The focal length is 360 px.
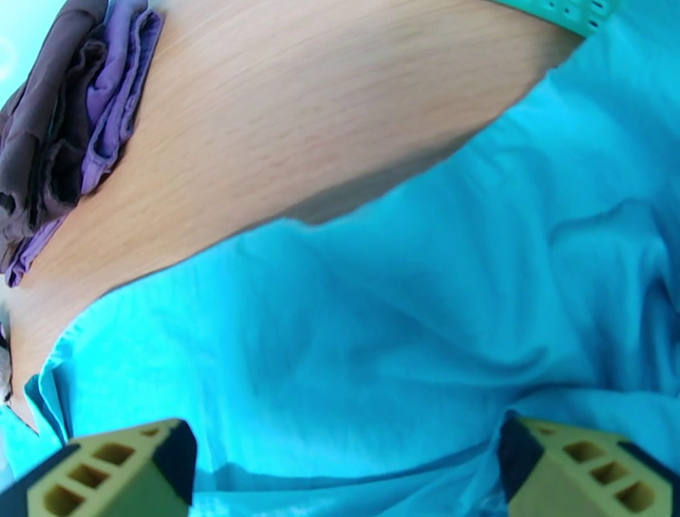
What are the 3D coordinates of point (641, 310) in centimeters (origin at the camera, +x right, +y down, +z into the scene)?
(9.4, 1.4, 8.3)

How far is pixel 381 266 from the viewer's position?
4.71 inches

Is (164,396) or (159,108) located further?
(159,108)

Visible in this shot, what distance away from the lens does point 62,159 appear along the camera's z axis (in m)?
0.168

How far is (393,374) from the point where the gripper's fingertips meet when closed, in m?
0.032

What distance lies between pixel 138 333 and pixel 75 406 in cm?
12.8

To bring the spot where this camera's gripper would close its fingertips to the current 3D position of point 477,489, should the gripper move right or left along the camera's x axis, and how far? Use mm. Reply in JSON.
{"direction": "right", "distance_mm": 38}

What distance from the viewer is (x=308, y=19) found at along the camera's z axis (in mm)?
153

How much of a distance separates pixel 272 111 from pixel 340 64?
0.038m

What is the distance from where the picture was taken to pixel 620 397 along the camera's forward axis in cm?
7.4

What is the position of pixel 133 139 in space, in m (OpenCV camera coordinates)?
(-0.146, -0.087, 0.196)

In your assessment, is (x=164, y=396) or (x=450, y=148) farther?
(x=164, y=396)

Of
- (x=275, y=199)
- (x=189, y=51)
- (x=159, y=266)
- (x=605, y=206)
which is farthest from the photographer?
(x=189, y=51)

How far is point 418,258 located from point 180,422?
0.293 ft

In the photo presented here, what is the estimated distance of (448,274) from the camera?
11.2cm

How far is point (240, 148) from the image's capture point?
0.510ft

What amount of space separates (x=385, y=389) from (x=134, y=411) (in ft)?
0.497

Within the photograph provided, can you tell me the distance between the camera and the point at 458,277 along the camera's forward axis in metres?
0.111

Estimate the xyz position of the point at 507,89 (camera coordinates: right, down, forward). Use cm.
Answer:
(6.0, -6.7, 11.3)

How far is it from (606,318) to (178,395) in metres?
0.183

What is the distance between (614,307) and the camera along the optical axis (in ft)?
0.291

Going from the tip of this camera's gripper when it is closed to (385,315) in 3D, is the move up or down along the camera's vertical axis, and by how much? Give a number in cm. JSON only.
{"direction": "up", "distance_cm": 3.3}

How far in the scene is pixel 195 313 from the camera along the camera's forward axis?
0.501ft

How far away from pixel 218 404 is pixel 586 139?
0.181 meters

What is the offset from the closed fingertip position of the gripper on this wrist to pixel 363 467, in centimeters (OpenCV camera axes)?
(0.3, 2.2, 2.3)

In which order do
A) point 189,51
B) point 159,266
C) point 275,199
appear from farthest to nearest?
point 189,51, point 159,266, point 275,199
